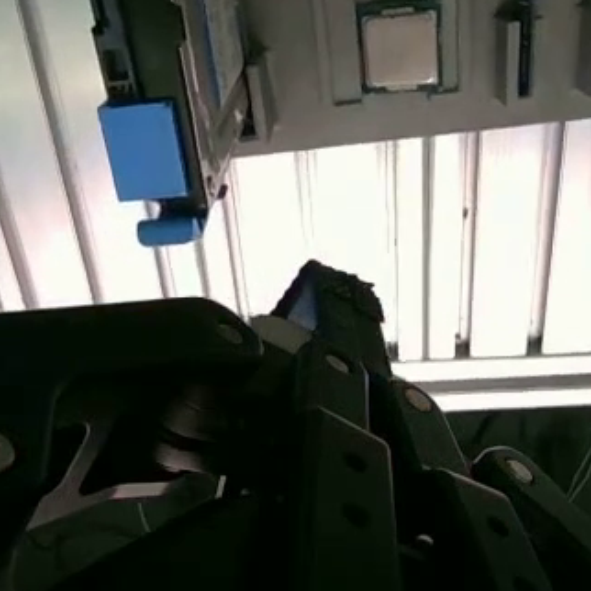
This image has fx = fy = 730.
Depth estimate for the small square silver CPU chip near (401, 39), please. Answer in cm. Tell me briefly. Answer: Approximately 31.1 cm.
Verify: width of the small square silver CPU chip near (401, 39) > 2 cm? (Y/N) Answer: Y
